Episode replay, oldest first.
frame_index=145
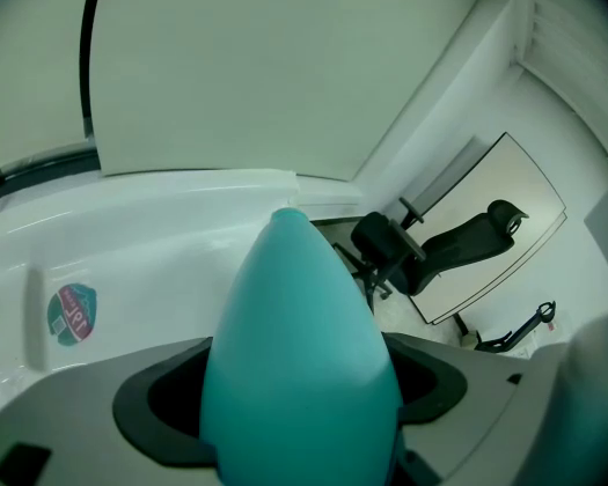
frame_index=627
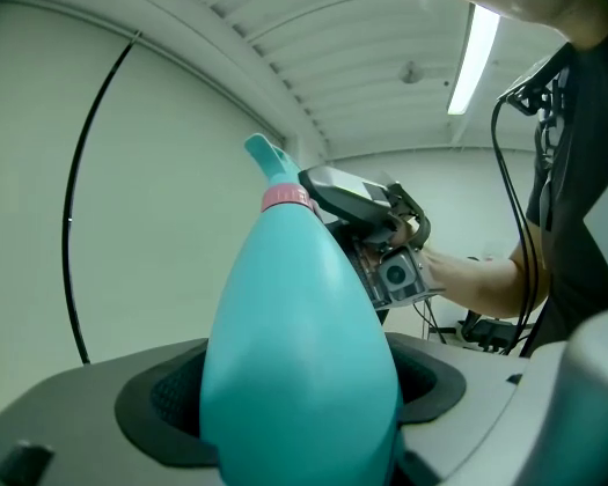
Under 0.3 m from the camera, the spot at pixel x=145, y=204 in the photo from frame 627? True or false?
False.

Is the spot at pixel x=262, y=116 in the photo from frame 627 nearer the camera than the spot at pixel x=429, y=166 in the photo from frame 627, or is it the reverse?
spot at pixel x=262, y=116 in the photo from frame 627

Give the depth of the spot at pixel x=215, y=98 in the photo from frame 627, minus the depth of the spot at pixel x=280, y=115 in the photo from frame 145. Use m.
0.34

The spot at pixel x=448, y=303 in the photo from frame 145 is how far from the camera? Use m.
1.42

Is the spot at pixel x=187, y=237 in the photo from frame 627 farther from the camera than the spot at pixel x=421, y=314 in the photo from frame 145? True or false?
False.

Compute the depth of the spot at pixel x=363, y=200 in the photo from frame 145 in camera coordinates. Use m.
1.66

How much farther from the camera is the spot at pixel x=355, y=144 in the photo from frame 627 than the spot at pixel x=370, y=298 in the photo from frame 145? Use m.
1.43

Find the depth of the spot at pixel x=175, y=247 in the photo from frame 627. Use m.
0.89

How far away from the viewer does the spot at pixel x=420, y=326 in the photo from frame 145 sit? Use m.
1.48

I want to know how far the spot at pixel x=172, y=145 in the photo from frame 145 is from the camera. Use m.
0.62

